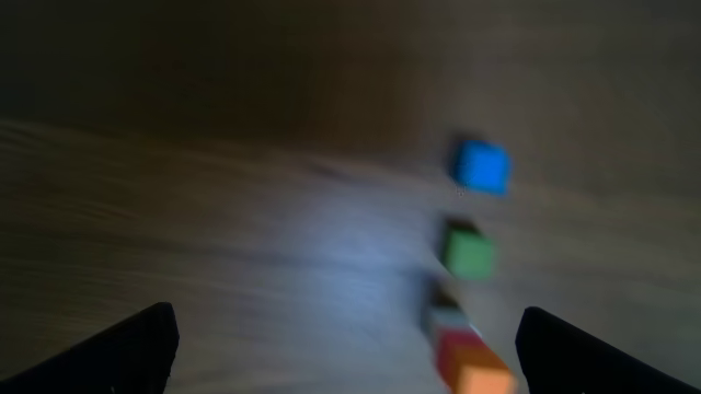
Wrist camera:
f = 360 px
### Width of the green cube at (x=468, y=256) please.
roughly 0.031 metres

